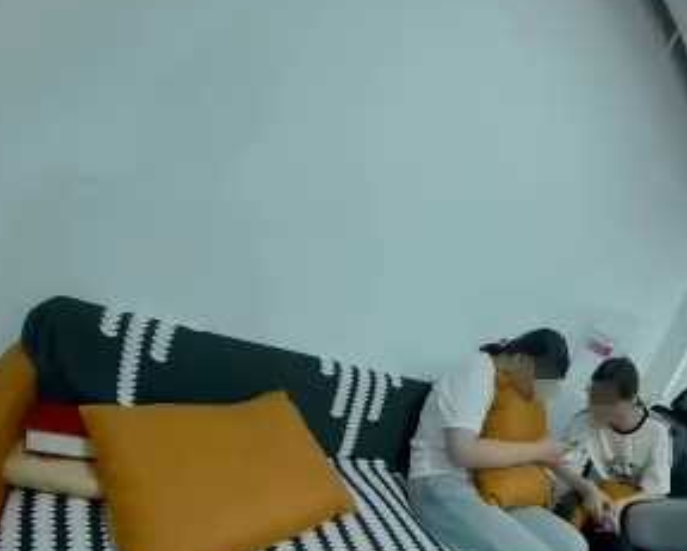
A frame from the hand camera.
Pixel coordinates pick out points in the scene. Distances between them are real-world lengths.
The vector from point 406,292 to point 423,103 has a length of 61 cm.
The distance separating point 421,110 and point 509,523 is roughly 130 cm.
From where the picture was taken, point 406,292 is about 123 cm away.
